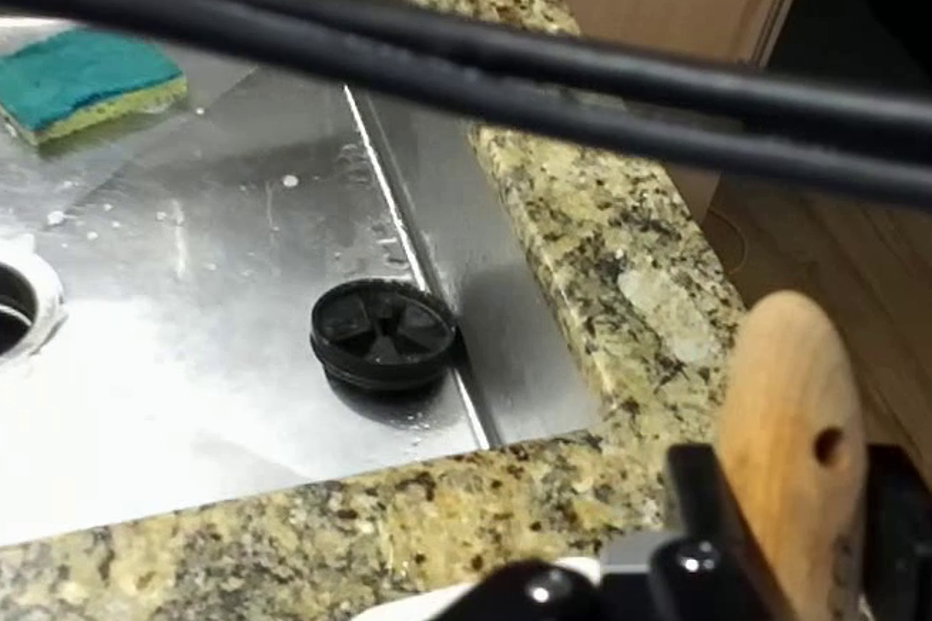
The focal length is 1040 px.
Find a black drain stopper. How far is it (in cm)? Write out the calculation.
Pixel: (381, 325)
Edges: (311, 336), (456, 336)
Span in the image = 456 - 311 = 145 px
Physical span ~ 8.4 cm
Distance from the camera = focal length * physical span / span in the image = 1040 * 8.4 / 145 = 60.2 cm
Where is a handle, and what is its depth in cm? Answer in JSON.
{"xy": [793, 429], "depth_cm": 15.5}
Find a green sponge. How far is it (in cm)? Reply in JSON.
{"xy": [90, 76], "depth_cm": 69.5}
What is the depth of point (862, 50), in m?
2.285
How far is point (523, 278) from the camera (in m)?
0.524
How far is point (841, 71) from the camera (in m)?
2.225
